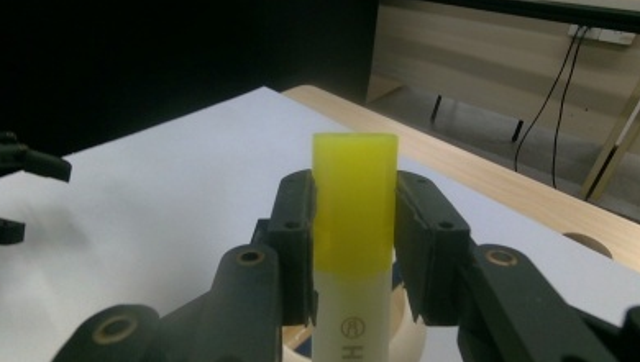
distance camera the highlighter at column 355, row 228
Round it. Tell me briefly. I'd say 9 cm.
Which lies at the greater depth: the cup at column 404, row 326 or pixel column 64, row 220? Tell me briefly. Pixel column 64, row 220 is further.
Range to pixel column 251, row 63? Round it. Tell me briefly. 101 cm or so.
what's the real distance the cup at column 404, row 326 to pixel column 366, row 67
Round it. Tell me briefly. Roughly 138 cm.
